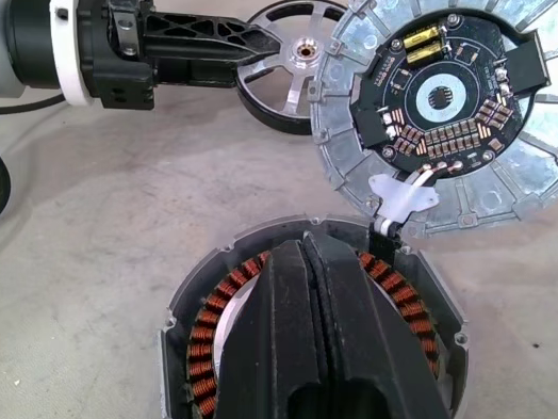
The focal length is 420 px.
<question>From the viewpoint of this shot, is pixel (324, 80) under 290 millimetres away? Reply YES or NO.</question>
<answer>YES</answer>
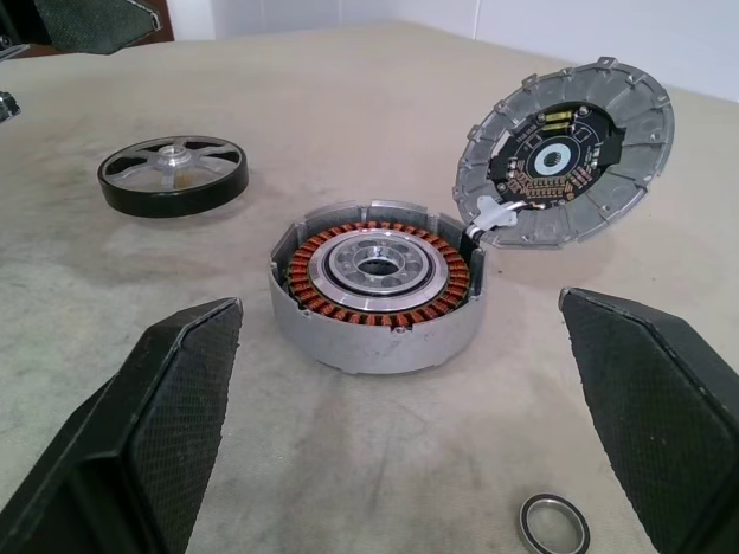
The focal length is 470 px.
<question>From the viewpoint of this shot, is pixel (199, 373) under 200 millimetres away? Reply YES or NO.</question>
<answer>YES</answer>
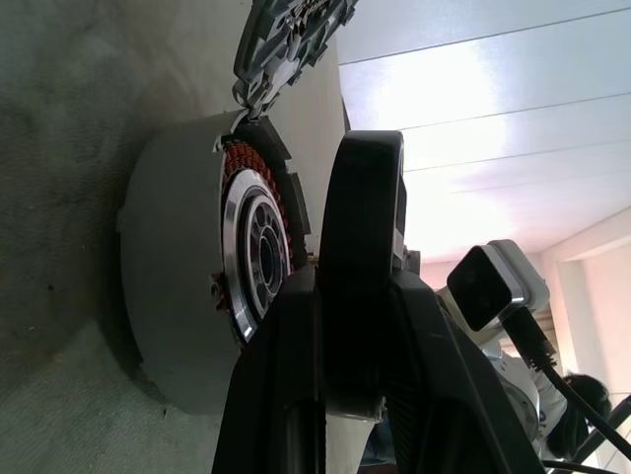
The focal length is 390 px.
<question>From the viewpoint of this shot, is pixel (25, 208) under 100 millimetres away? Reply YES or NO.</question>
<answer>YES</answer>
